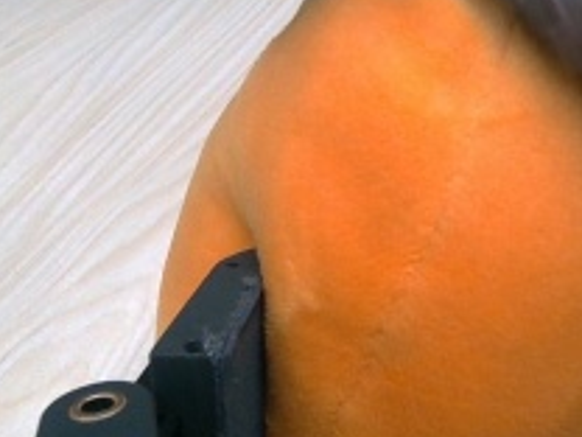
Does the camera see the surface at (547, 7) from a shorter distance than the surface at (9, 359)? Return a boolean.
Answer: True
What's the depth of the point at (457, 278) in this frame?
Answer: The scene depth at the point at (457, 278) is 0.07 meters.
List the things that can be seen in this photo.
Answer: Rounded orange skin-like form, black gripper part, pale wood-grain surface, dark item in corner
Depth order question: does the surface at (194, 354) come after the surface at (160, 200) going away from the camera? Return a boolean.
Answer: False
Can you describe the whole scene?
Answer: A large, curved orange form with faint creases fills most of the right side of the view. A black gripper part rises from the lower left and overlaps its edge. A pale surface with a wood-grain pattern is visible on the left, and something dark is partly in view at the top right corner.
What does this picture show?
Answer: It shows a close-up of a large, smooth, rounded orange surface that looks like skin, with a black gripper part next to it and a pale wood-grain surface behind.
